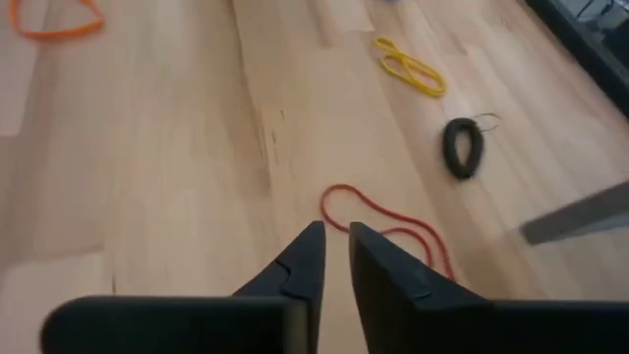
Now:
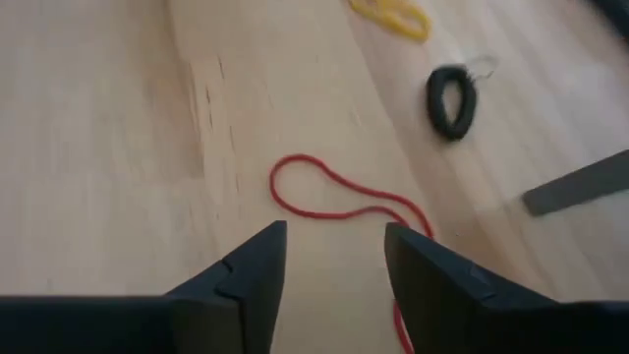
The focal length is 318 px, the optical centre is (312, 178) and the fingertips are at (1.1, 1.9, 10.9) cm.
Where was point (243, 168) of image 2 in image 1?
[300, 192]
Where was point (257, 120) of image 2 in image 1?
[310, 156]
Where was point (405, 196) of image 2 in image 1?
[424, 221]
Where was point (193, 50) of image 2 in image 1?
[262, 100]
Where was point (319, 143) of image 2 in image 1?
[357, 174]
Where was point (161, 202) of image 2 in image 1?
[241, 215]
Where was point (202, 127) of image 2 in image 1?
[270, 161]
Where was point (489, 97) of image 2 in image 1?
[495, 145]
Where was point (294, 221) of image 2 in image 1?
[338, 235]
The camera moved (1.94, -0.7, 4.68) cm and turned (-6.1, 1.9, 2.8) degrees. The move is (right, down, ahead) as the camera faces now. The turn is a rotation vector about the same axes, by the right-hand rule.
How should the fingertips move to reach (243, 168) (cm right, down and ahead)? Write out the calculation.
Same point in image 1: (300, 192)
Lens distortion: small
Without the rotation = (300, 192) rotated by (6.1, -1.9, -2.8) degrees = (289, 159)
Shift in x = 289 - 243 = 46 px
Pixels from centre = 289 - 312 = -23 px
Depth = (focal length * move right - pixels from centre * move ahead) / shift = (318 * 1.94 - (-23) * 4.68) / 46 = (616.92 - (-107.64)) / 46 = 724.56 / 46 = 15.8 cm
Right of the camera = (x - centre x) * depth / focal length = (243 - 312) * 15.8 / 318 = -3.4 cm
Down from the camera = (y - centre y) * depth / focal length = (168 - 178) * 15.8 / 318 = -0.5 cm
From the fingertips = (right, down, depth) - fingertips = (-3.4, -0.5, 15.8) - (1.1, 1.9, 10.9) = (-4.5, -2.4, 4.9) cm
Would closing now pinch that exact spot? no
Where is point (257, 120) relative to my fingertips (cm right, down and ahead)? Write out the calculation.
Same point in image 1: (310, 156)
Lens distortion: small
Without the rotation = (310, 156) rotated by (6.1, -1.9, -2.8) degrees = (297, 122)
Shift in x = 297 - 257 = 40 px
Pixels from centre = 297 - 312 = -15 px
Depth = (focal length * move right - pixels from centre * move ahead) / shift = (318 * 1.94 - (-15) * 4.68) / 40 = (616.92 - (-70.2)) / 40 = 687.12 / 40 = 17.2 cm
Right of the camera = (x - centre x) * depth / focal length = (257 - 312) * 17.2 / 318 = -3.0 cm
Down from the camera = (y - centre y) * depth / focal length = (120 - 178) * 17.2 / 318 = -3.1 cm
From the fingertips = (right, down, depth) - fingertips = (-3.0, -3.1, 17.2) - (1.1, 1.9, 10.9) = (-4.1, -5.0, 6.3) cm
Would closing now pinch that exact spot? no
